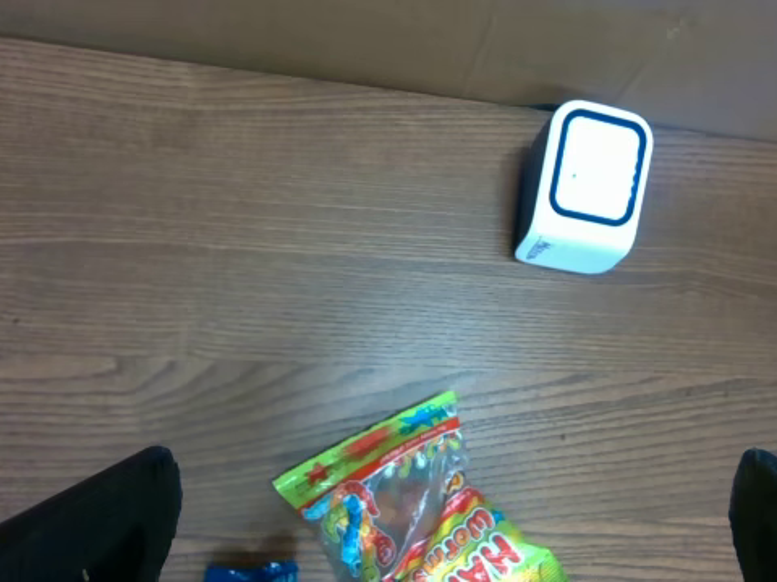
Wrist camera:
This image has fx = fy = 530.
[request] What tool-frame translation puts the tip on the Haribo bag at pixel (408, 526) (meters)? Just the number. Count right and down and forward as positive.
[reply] [-0.027, 0.230, 0.181]
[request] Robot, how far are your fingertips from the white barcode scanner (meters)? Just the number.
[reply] 0.361
